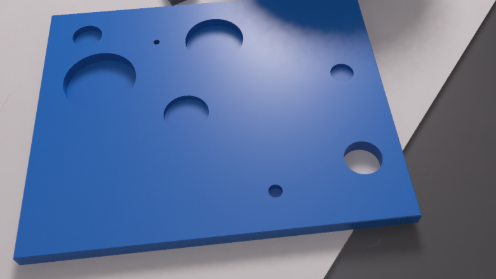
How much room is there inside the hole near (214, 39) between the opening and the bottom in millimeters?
6
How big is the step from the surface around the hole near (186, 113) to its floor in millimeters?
4
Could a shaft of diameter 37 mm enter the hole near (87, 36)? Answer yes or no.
no
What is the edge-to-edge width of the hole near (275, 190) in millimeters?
8
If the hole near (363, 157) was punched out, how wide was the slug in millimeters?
21
